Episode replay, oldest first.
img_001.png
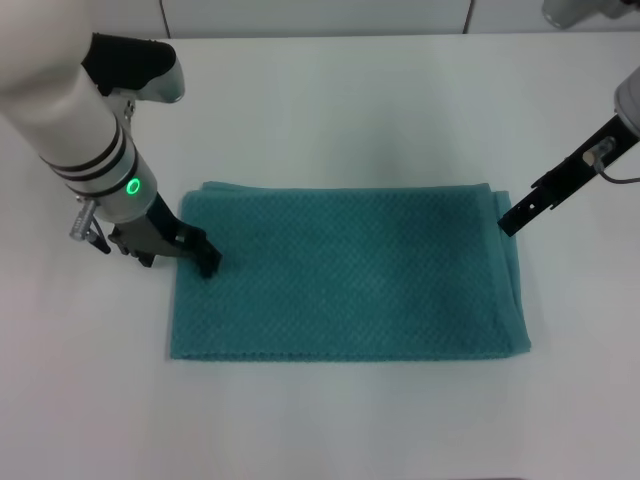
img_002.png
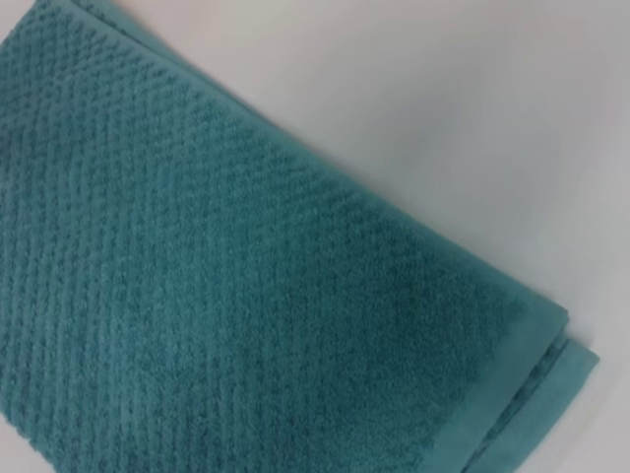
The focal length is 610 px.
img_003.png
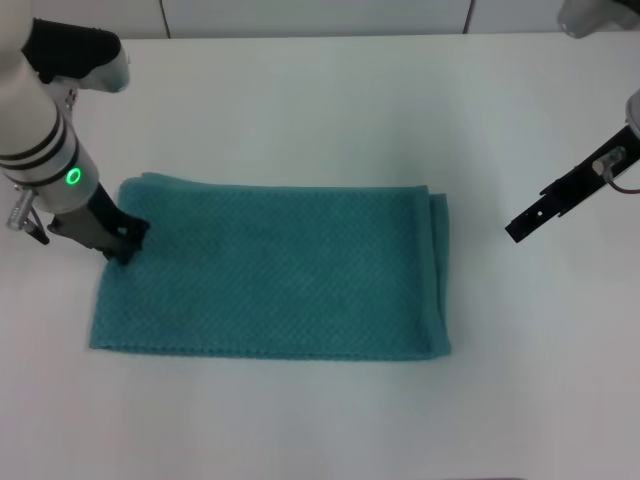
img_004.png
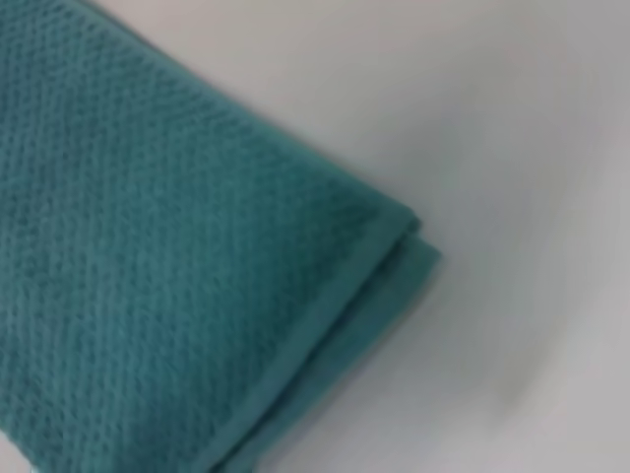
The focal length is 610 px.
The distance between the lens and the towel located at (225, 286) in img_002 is 27.7 cm.
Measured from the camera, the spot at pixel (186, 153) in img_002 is 28.5 cm away.
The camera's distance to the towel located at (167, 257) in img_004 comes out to 27.7 cm.
